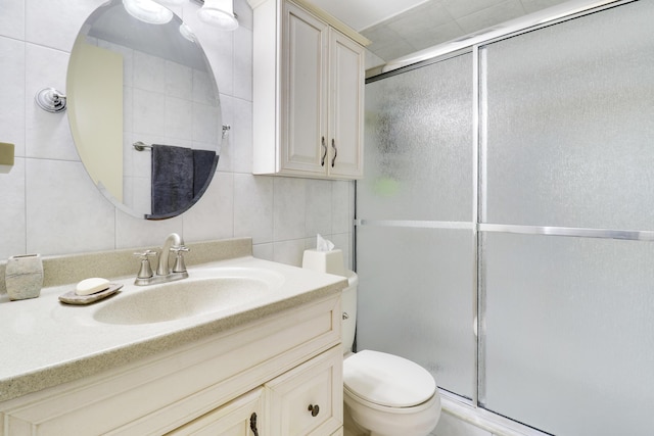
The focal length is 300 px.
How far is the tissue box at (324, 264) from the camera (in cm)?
147.9
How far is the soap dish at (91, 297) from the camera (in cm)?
71.2
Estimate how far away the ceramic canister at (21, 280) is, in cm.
72.5
